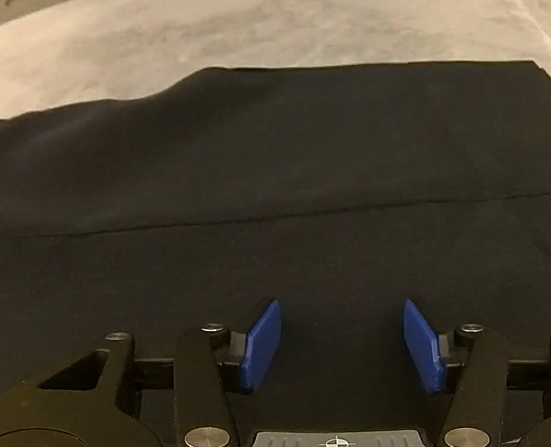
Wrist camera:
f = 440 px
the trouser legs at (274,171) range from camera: 20.0 centimeters
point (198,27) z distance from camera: 37.0 centimeters
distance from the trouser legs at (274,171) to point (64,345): 11.8 centimeters
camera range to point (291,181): 18.8 centimeters
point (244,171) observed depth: 20.2 centimeters
